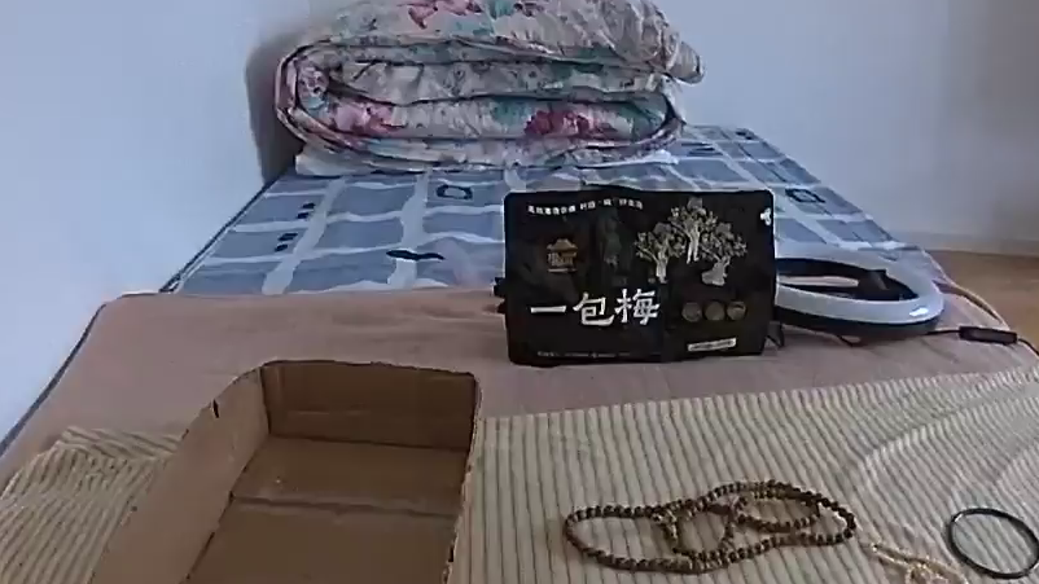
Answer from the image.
<question>Would it be wrong to say the cardboard box seen at (283, 558) is in the right half of the picture?</question>
<answer>yes</answer>
<question>Suppose the cardboard box seen at (283, 558) gets flicked horizontally so it leaves the picture as soon as possible. Does it go left or right?</question>
<answer>left</answer>
